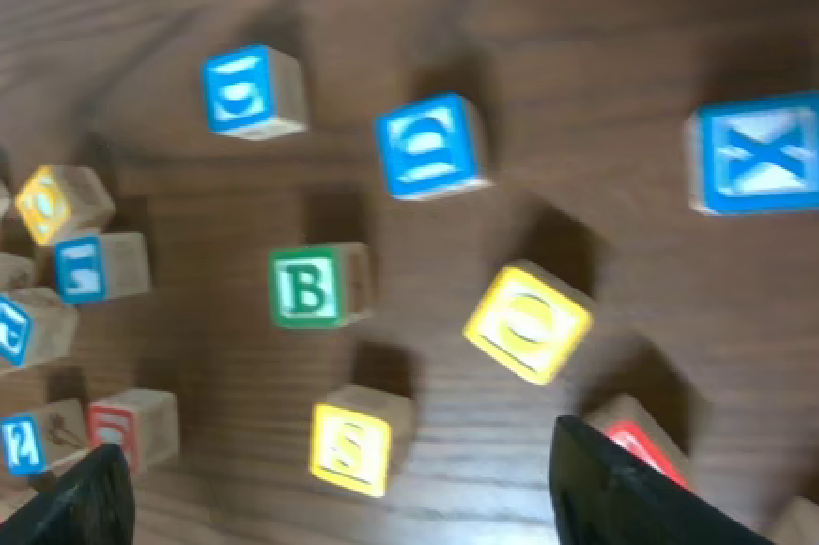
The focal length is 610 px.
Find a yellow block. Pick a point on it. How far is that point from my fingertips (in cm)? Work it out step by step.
Where the fingertips would meet: at (319, 480), depth ≈ 9.5 cm
Yellow block: at (350, 446), depth ≈ 23.0 cm
Ahead = object depth - fingertip depth = 23.0 - 9.5 = 13.5 cm
Right of the fingertips ≈ 1.2 cm
Down from the fingertips ≈ 3.7 cm
Distance = √(ahead² + right² + down²) = √(13.5² + 1.2² + 3.7²) = 14.0 cm
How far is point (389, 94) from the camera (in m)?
0.246
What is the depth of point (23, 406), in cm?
35.8
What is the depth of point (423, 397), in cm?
24.7
